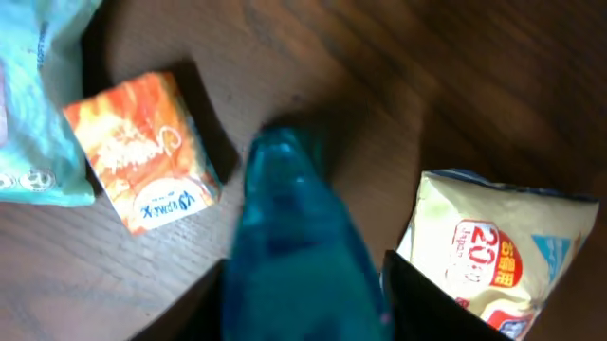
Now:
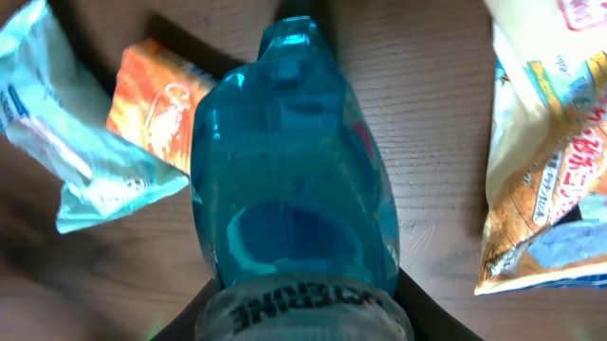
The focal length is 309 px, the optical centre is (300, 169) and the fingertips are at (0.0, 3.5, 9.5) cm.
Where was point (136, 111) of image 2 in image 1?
[114, 123]
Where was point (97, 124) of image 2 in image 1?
[56, 103]
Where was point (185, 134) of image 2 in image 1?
[145, 170]
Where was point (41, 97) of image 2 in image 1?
[26, 47]
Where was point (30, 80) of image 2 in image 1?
[30, 26]
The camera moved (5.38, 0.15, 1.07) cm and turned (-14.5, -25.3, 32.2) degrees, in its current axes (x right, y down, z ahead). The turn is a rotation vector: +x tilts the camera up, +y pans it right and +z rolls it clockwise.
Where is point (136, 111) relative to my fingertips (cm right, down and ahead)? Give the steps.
Match in image 1: (114, 123)
Lens distortion: small
Corrected for the turn = (114, 123) rotated by (14.5, 25.3, -32.2) degrees = (244, 116)
Shift in x = 244 - 136 = 108 px
Pixels from centre = 244 - 300 = -56 px
Depth = (focal length * move right - pixels from centre * move ahead) / shift = (309 * 5.38 - (-56) * 1.07) / 108 = (1662.42 - (-59.92)) / 108 = 1722.34 / 108 = 15.9 cm
Right of the camera = (x - centre x) * depth / focal length = (136 - 300) * 15.9 / 309 = -8.4 cm
Down from the camera = (y - centre y) * depth / focal length = (111 - 169) * 15.9 / 309 = -3.0 cm
From the fingertips = (right, down, depth) - fingertips = (-8.4, -3.0, 15.9) - (0.0, 3.5, 9.5) = (-8.4, -6.5, 6.4) cm
Between the fingers? no
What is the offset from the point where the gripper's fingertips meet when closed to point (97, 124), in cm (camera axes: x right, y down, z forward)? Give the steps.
Match in image 1: (56, 103)
Lens distortion: small
Corrected for the turn = (56, 103) rotated by (14.5, 25.3, -32.2) degrees = (203, 128)
Shift in x = 203 - 97 = 106 px
Pixels from centre = 203 - 300 = -97 px
Depth = (focal length * move right - pixels from centre * move ahead) / shift = (309 * 5.38 - (-97) * 1.07) / 106 = (1662.42 - (-103.79)) / 106 = 1766.21 / 106 = 16.7 cm
Right of the camera ~ -11.2 cm
Down from the camera ~ -2.4 cm
From the fingertips = (right, down, depth) - fingertips = (-11.2, -2.4, 16.7) - (0.0, 3.5, 9.5) = (-11.2, -5.9, 7.2) cm
Between the fingers? no
